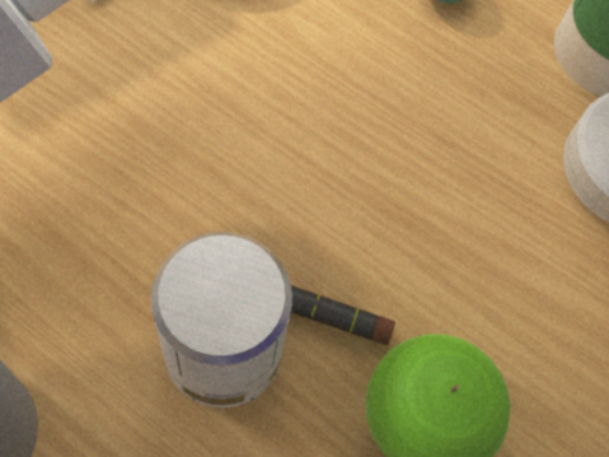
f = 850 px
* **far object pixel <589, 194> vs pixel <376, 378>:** pixel <589, 194>
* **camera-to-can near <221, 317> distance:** 0.440 m
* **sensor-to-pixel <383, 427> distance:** 0.480 m
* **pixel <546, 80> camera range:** 0.651 m
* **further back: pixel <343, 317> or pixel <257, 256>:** pixel <343, 317>
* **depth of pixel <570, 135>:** 0.617 m
